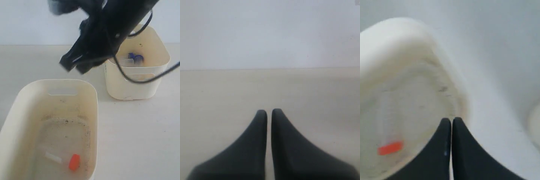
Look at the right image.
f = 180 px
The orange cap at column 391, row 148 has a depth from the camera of 326 mm.
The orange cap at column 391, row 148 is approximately 15 mm in width.
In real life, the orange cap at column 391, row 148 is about 45 mm long.
